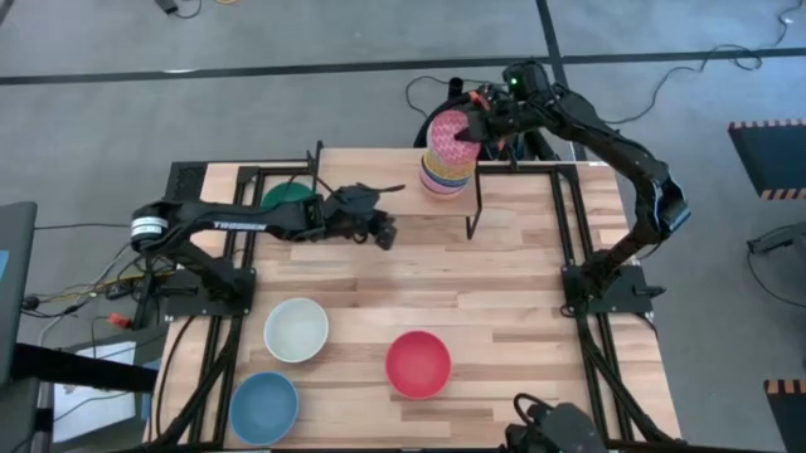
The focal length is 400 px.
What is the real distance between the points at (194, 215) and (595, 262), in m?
0.816
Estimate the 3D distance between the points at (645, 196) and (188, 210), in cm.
76.8
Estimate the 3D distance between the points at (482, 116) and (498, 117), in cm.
4.2
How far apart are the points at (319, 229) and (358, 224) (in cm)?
11.3
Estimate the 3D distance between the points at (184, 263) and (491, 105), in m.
0.693
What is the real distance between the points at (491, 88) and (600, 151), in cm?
24.1
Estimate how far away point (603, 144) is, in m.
0.684
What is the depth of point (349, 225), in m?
0.844
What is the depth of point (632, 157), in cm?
66.8
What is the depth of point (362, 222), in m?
0.868
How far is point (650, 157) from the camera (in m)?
0.667
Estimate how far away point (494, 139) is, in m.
0.828
